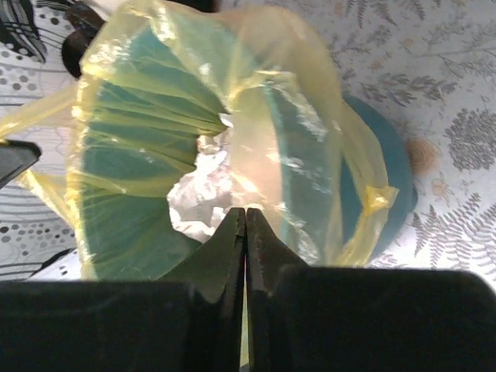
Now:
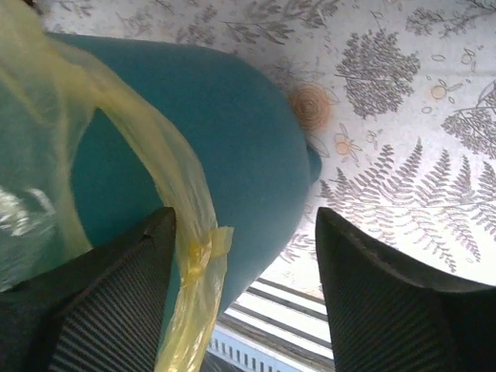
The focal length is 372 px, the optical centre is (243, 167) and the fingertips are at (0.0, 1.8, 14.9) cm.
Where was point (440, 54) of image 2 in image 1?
out of view
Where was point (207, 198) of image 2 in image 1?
[383, 168]
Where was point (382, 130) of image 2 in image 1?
[474, 181]
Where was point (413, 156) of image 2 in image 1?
out of view
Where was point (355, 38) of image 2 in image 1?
[464, 112]
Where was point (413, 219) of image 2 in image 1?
[488, 254]
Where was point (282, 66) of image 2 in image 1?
[401, 122]
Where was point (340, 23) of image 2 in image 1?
[454, 99]
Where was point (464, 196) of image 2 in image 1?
out of view
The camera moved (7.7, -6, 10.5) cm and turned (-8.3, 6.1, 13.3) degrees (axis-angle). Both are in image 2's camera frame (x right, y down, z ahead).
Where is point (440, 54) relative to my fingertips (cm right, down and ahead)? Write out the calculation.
In image 1: out of view, so can't triangulate
Estimated depth: about 24.2 cm
Right of the camera: about 13.0 cm
Down from the camera: about -7.4 cm
Offset = (right, down, depth) - fingertips = (13.0, -7.4, 24.2) - (0.0, 1.8, 14.9) = (13.0, -9.2, 9.3) cm
Would closing now pinch that exact spot? no
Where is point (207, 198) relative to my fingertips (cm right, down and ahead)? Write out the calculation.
In image 1: (383, 168)
Lens distortion: small
Without the rotation = (383, 168) rotated by (8.3, -6.1, -13.3) degrees = (332, 88)
Shift in x = 332 - 207 = 125 px
Pixels from centre = 332 - 243 = 89 px
Depth = (focal length * move right - pixels from centre * move ahead) / shift = (372 * 7.7 - 89 * 10.5) / 125 = (2864.4 - 934.5) / 125 = 1929.9 / 125 = 15.4 cm
Right of the camera = (x - centre x) * depth / focal length = (207 - 243) * 15.4 / 372 = -1.5 cm
Down from the camera = (y - centre y) * depth / focal length = (198 - 167) * 15.4 / 372 = 1.3 cm
Offset = (right, down, depth) - fingertips = (-1.5, 1.3, 15.4) - (0.0, 1.8, 14.9) = (-1.5, -0.5, 0.5) cm
Would closing now pinch that exact spot? maybe
